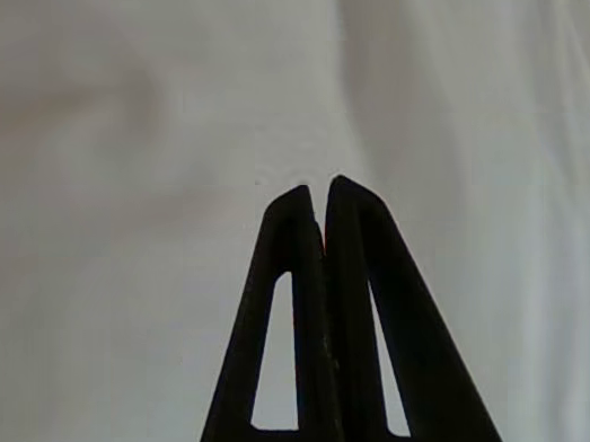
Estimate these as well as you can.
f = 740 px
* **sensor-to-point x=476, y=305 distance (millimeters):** 346
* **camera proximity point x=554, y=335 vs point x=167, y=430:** point x=167, y=430
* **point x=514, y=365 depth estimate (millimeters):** 372
